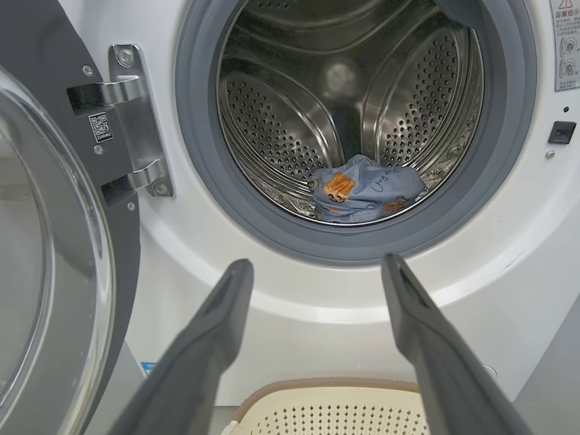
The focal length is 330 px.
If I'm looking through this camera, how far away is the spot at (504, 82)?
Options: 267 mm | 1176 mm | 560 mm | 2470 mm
267 mm
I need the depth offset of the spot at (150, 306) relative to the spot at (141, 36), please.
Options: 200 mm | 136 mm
136 mm
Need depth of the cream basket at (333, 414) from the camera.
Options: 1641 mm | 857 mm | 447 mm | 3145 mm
447 mm
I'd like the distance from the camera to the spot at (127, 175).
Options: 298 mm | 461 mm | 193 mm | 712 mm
298 mm
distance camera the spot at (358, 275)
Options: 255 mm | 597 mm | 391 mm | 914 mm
391 mm
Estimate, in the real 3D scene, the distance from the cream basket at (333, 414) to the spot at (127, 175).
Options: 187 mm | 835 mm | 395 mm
395 mm
